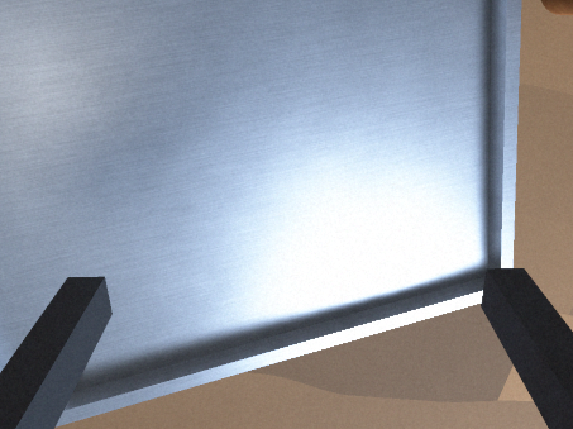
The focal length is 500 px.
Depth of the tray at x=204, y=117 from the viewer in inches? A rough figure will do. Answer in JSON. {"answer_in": 7}
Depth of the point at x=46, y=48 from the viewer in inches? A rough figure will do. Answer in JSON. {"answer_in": 6}
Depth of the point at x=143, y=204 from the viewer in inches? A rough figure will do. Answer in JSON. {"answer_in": 7}
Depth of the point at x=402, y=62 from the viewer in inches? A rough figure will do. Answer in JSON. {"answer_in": 7}
